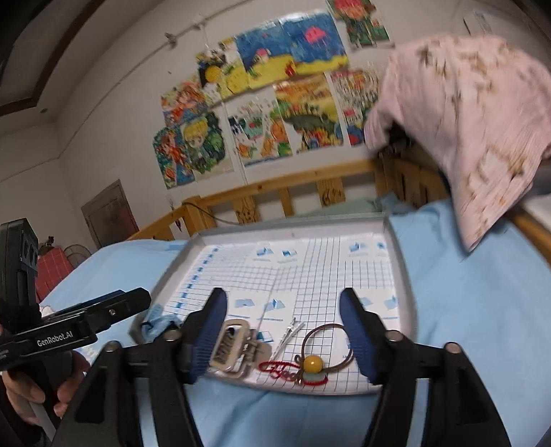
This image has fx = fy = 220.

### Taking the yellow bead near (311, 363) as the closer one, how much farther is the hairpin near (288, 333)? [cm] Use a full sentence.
The depth of the hairpin near (288, 333) exceeds that of the yellow bead near (311, 363) by 5.5 cm.

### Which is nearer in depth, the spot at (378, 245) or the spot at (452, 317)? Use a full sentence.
Between the spot at (378, 245) and the spot at (452, 317), the lens is nearest to the spot at (452, 317).

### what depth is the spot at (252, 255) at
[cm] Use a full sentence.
The z-distance from the camera to the spot at (252, 255) is 35.2 cm.

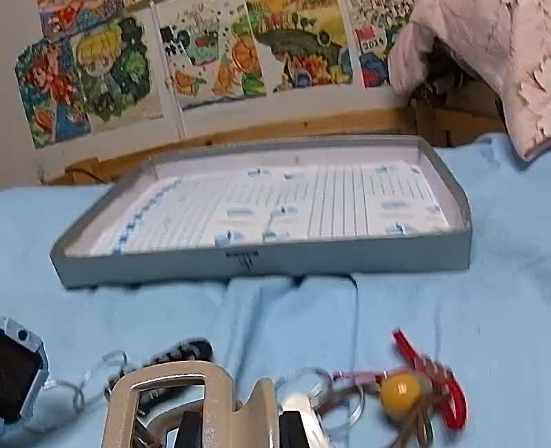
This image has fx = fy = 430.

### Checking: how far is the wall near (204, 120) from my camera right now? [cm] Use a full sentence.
From the lens, the wall near (204, 120) is about 124.4 cm away.

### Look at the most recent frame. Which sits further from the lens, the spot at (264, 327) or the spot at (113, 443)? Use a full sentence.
Between the spot at (113, 443) and the spot at (264, 327), the greater distance from the camera belongs to the spot at (264, 327).

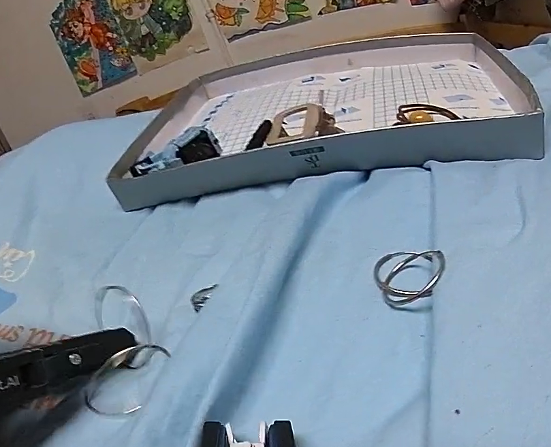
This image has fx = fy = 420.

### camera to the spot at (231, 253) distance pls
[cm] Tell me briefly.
The spot at (231, 253) is at a depth of 23.1 cm.

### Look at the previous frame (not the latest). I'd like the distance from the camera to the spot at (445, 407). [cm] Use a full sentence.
The spot at (445, 407) has a depth from the camera of 14.3 cm.

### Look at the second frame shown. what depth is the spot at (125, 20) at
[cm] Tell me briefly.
The spot at (125, 20) sits 115.7 cm from the camera.

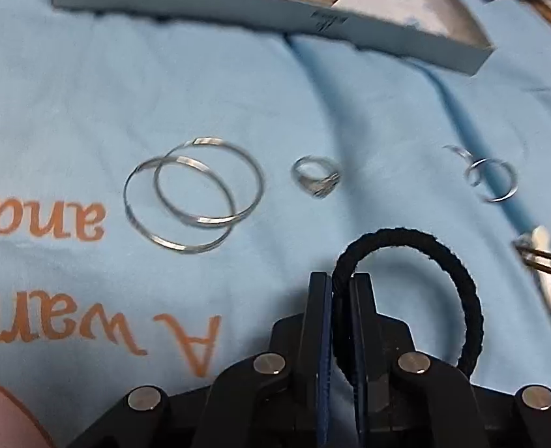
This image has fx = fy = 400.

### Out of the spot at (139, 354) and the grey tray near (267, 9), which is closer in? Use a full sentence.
Out of the spot at (139, 354) and the grey tray near (267, 9), closest to the camera is the spot at (139, 354).

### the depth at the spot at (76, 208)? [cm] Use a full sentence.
The camera is separated from the spot at (76, 208) by 12.6 cm.

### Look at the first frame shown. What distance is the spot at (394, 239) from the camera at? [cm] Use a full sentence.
The distance between the lens and the spot at (394, 239) is 25.8 cm.

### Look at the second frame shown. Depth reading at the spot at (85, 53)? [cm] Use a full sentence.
The camera sees the spot at (85, 53) at a depth of 119.8 cm.

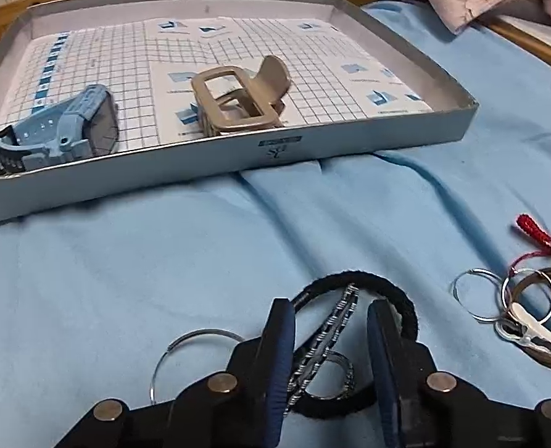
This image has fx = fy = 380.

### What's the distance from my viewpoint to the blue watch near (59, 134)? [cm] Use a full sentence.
From the lens, the blue watch near (59, 134) is about 15.7 cm away.

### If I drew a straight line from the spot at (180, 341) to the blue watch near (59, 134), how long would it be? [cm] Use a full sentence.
The vector from the spot at (180, 341) to the blue watch near (59, 134) has a length of 11.1 cm.

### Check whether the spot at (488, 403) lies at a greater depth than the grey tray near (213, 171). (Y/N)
N.

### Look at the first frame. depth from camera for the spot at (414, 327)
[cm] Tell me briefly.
The depth of the spot at (414, 327) is 14.7 cm.

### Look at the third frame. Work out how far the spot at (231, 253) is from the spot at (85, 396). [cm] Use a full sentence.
A string stretched from the spot at (231, 253) to the spot at (85, 396) would measure 10.9 cm.

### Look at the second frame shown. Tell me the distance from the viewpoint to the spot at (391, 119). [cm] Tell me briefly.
The spot at (391, 119) is at a depth of 114.5 cm.

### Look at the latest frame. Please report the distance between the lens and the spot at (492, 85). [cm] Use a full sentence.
From the lens, the spot at (492, 85) is about 28.5 cm away.

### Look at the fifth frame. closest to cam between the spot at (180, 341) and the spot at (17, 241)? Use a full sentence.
When the spot at (180, 341) and the spot at (17, 241) are compared by distance to the camera, the closer is the spot at (180, 341).

